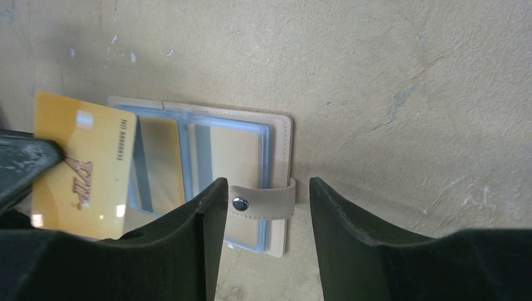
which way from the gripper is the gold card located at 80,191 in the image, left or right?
left
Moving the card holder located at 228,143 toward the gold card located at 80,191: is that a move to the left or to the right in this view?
left
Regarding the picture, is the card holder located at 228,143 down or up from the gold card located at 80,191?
up
